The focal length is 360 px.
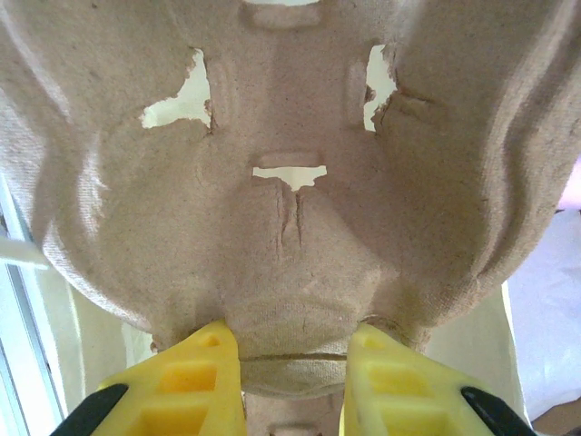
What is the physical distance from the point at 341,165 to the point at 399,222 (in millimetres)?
22

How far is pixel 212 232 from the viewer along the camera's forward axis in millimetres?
93

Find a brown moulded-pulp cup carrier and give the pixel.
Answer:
(290, 182)

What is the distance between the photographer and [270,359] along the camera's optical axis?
0.086 meters

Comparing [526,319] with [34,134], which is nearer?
[34,134]

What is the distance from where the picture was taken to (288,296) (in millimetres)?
81

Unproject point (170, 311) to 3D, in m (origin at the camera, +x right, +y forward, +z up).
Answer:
(-0.029, 0.087, -0.023)

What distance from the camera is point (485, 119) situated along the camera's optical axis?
65mm

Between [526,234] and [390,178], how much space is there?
0.111 ft

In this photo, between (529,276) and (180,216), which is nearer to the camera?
(180,216)

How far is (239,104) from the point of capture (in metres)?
0.095

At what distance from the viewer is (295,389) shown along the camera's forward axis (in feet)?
0.290

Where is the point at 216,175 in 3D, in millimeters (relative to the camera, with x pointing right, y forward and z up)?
(-20, 97, 12)

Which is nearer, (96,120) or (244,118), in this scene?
(96,120)

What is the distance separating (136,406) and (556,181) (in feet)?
0.277

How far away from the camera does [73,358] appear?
24.2 cm

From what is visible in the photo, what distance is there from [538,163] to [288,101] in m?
0.059

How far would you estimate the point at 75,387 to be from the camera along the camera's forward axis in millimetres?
247
